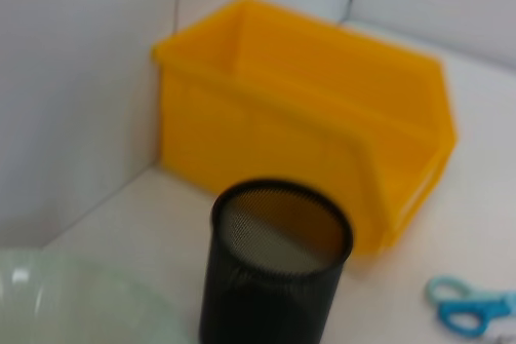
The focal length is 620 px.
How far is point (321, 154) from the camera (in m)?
0.444
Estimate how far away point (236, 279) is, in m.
0.352
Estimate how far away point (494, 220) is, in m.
0.544
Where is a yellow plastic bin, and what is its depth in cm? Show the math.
Location: (380, 127)
Edges: (155, 55), (440, 175)
Size in the image = sqrt((440 - 155)**2 + (175 - 55)**2) = 309 px
True size ~ 25.7 cm
Depth = focal length * true size / size in the image = 620 * 25.7 / 309 = 51.6 cm
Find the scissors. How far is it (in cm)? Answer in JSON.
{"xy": [485, 305], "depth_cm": 45.5}
